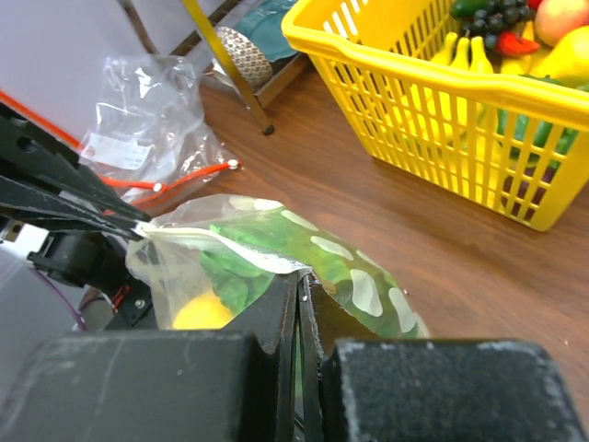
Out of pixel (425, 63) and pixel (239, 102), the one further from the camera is pixel (239, 102).
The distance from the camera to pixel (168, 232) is 23.1cm.
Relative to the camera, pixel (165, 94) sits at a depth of 68.6cm.
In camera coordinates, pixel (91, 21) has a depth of 66.5cm.
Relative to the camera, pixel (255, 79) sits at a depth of 61.2cm.
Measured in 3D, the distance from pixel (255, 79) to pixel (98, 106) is 34.4cm.
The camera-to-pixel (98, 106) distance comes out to 71.8cm.
